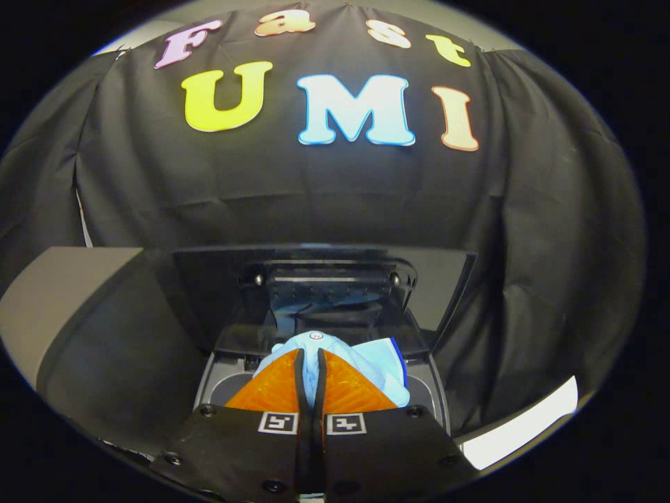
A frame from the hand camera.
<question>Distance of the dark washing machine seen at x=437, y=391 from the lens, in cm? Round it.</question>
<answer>26</answer>
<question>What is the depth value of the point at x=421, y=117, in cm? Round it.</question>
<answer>55</answer>
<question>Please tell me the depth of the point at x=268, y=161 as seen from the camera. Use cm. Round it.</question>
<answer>63</answer>
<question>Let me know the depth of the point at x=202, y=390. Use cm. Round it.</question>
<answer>24</answer>
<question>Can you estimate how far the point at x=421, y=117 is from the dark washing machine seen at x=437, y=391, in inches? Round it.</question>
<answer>32</answer>
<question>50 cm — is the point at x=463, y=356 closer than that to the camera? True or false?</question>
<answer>false</answer>
